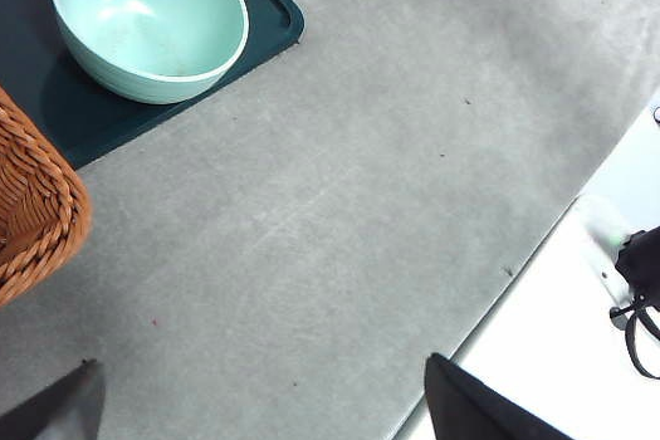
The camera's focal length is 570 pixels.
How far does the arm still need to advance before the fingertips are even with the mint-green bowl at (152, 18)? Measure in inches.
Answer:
13.1
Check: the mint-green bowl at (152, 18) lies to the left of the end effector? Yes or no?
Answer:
yes
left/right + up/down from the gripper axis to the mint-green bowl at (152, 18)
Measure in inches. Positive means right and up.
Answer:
[-3.3, 2.9]
